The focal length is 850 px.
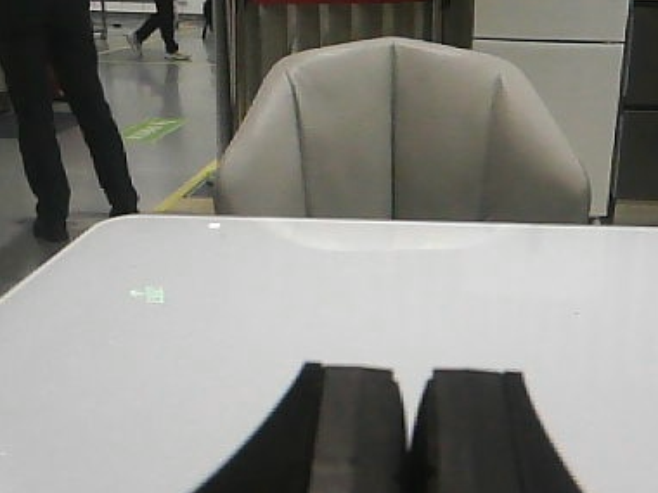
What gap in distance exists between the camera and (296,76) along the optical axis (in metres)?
1.160

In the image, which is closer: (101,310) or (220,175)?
(101,310)

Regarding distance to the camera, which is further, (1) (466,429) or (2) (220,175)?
(2) (220,175)

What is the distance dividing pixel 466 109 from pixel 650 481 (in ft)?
2.503

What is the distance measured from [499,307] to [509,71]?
56.1 cm

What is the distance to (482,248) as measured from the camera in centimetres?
85.0

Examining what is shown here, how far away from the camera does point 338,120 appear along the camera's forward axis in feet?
3.781

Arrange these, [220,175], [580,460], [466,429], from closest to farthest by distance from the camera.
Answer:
1. [466,429]
2. [580,460]
3. [220,175]

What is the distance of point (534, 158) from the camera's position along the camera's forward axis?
3.554 ft

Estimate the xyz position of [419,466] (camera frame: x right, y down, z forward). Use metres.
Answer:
(0.010, 0.025, 0.096)

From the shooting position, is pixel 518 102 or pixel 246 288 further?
pixel 518 102

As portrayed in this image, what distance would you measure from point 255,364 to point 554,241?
1.297ft

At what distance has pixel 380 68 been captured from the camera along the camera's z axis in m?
1.183

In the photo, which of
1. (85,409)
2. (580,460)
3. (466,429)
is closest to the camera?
(466,429)

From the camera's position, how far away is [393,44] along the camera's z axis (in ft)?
3.962

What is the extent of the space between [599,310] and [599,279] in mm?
78

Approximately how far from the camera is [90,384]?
58.2cm

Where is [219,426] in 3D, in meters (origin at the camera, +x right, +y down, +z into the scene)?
(-0.066, 0.109, 0.525)

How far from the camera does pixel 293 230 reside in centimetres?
91.0

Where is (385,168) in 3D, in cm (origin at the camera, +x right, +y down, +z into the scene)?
(7.8, -10.8, 117.4)

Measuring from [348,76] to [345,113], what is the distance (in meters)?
0.054

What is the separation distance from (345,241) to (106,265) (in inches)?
9.08

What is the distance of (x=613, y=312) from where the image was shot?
0.681 meters
